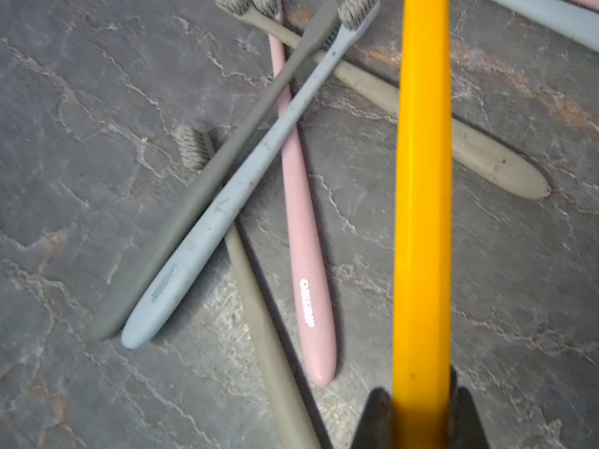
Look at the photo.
Q: Of the two, the loose pastel brushes @ 308,216 and the yellow toothbrush @ 422,127, which is closest to the camera? Answer in JSON.
A: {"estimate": "yellow toothbrush"}
Q: What is the distance between the camera and the spot at 265,329? Measure in meters. Answer in JSON.
A: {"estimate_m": 0.198}
Q: what depth is the spot at 504,273 at
Measure in meters. Answer in JSON.
A: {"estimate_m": 0.163}
Q: What's nearer the camera in this picture, the spot at 349,169 or the spot at 30,269? Answer in JSON.
A: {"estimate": "spot at 349,169"}
Q: Please report the distance between the lens and the spot at 179,57. Measure in meters. Answer in JSON.
A: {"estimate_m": 0.239}
Q: The spot at 348,65 vs the spot at 127,154, which is nearer the lens? Answer in JSON.
A: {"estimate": "spot at 348,65"}
